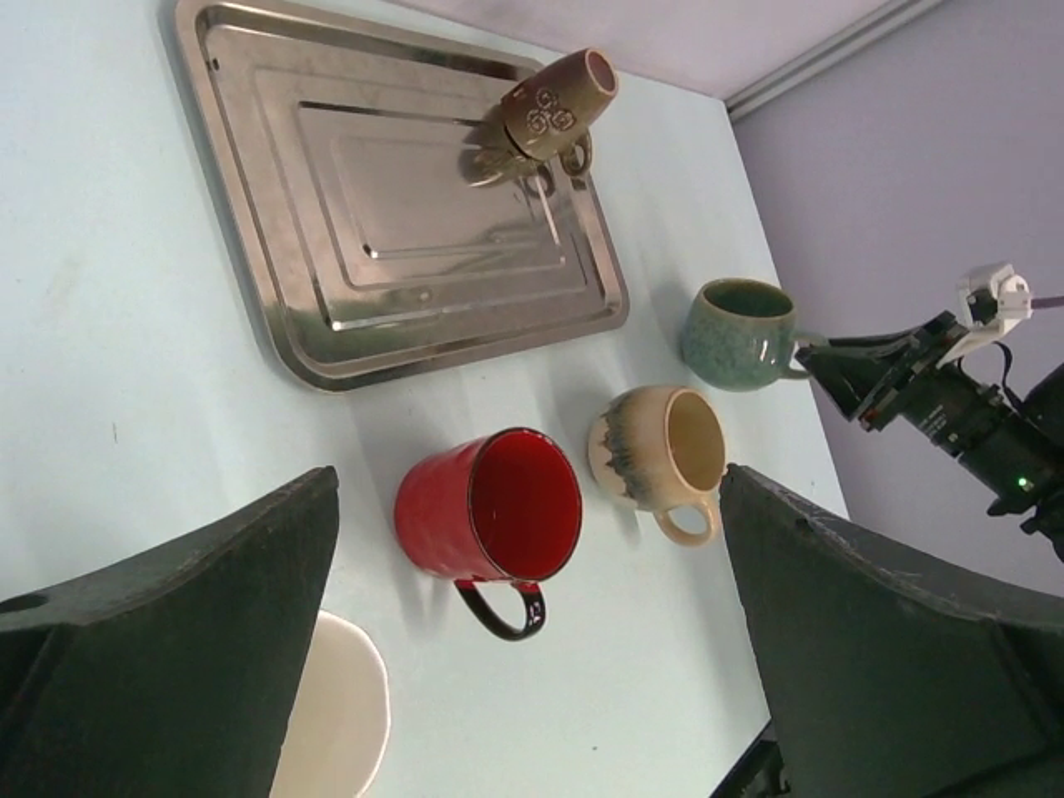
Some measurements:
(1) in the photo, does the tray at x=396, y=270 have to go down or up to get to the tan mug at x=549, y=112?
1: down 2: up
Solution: 2: up
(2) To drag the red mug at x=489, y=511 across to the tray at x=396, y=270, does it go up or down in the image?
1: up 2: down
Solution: 1: up
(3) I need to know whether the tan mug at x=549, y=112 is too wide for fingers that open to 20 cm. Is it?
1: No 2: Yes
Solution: 1: No
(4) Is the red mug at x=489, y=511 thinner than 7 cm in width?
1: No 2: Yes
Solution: 1: No
